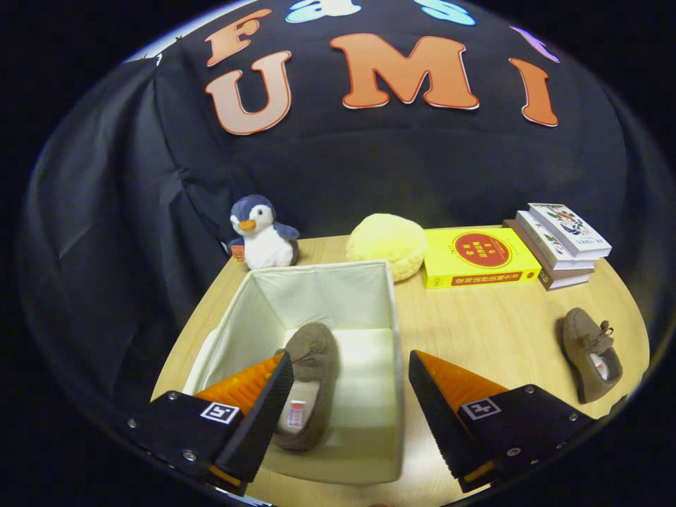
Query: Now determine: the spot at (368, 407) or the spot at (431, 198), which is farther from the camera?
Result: spot at (431, 198)
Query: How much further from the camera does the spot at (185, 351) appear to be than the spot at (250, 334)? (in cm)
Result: 10.4
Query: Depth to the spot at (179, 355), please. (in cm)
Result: 37.2
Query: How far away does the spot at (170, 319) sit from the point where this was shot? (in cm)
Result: 71.9
